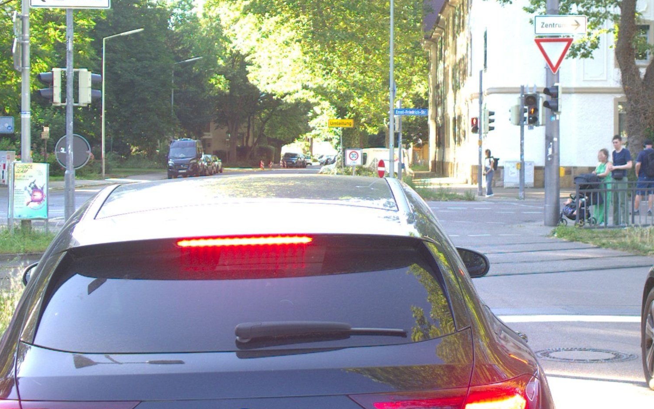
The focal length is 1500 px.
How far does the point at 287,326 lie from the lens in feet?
12.8

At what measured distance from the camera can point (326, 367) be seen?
3.78 metres

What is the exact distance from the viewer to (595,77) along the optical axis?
5815cm

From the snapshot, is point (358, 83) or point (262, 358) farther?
point (358, 83)

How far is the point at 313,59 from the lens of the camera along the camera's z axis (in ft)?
248

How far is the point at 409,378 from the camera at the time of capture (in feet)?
12.3

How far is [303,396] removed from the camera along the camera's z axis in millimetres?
3688

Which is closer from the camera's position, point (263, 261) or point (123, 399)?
point (123, 399)

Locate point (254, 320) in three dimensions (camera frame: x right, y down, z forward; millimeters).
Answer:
(-186, 296, 3849)

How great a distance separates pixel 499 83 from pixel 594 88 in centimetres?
457

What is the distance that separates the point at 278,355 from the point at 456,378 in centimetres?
45

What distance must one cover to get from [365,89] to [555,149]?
861cm

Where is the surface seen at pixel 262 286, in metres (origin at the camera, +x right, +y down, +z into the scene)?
(-0.17, 0.22, 4.03)

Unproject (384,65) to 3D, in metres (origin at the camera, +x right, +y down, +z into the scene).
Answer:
(2.47, -5.96, 64.88)

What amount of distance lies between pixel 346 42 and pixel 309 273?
59.2 metres

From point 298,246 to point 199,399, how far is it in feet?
2.08

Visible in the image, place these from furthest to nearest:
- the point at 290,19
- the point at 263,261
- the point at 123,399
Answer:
the point at 290,19, the point at 263,261, the point at 123,399

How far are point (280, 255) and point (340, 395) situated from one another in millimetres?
524

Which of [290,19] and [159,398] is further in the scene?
[290,19]

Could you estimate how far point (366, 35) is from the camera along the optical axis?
62379 millimetres

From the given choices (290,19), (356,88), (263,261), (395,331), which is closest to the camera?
(395,331)

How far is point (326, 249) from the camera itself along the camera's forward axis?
13.1 feet

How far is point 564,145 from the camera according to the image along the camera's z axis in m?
58.6
